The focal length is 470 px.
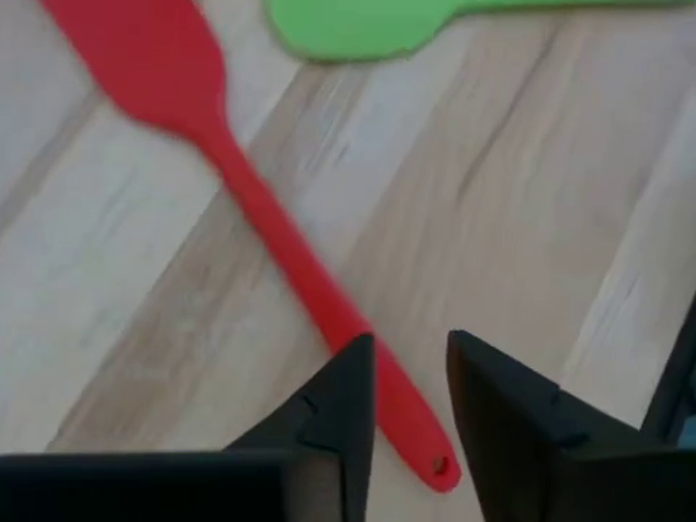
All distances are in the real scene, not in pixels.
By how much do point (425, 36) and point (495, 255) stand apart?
0.076 metres

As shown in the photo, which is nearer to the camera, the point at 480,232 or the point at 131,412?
the point at 131,412

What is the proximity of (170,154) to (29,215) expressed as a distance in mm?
36

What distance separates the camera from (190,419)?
0.119 m

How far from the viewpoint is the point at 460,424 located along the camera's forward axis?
9.5cm

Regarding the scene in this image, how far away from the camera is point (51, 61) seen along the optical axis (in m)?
0.120

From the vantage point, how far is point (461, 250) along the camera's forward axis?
0.140m

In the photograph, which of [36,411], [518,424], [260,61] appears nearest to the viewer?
[518,424]

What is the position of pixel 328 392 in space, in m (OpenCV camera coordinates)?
(-0.003, 0.021, 0.074)

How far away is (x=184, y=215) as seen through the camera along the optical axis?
0.406ft

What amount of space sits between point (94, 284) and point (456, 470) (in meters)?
0.108

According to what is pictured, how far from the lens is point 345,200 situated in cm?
13.4

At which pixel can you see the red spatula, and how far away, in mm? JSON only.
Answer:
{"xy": [239, 196], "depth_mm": 125}

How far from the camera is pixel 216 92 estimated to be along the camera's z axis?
12.8cm

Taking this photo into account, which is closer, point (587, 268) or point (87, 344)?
point (87, 344)

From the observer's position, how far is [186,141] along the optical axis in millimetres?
125

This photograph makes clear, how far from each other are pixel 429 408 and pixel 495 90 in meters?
0.108

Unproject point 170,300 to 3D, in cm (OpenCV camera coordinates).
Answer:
(-4.5, 1.0, 12.1)
